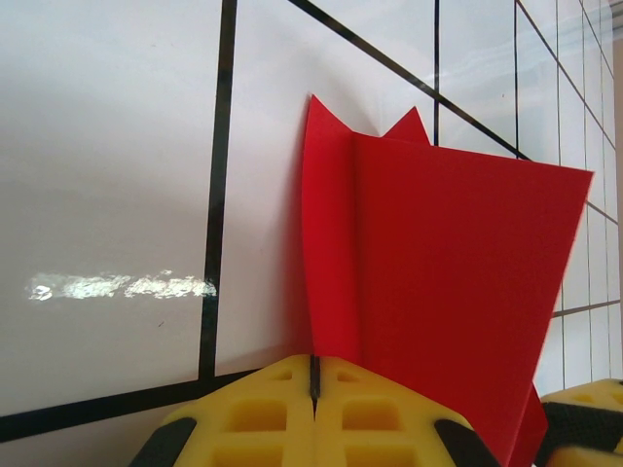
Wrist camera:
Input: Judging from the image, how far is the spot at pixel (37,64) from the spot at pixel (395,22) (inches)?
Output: 4.7
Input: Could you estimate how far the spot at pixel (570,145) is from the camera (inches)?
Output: 12.9
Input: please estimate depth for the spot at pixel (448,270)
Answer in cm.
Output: 10.0
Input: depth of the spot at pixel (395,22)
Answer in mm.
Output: 140
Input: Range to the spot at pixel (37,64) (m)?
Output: 0.063
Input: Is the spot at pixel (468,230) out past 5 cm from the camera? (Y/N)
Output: Y.
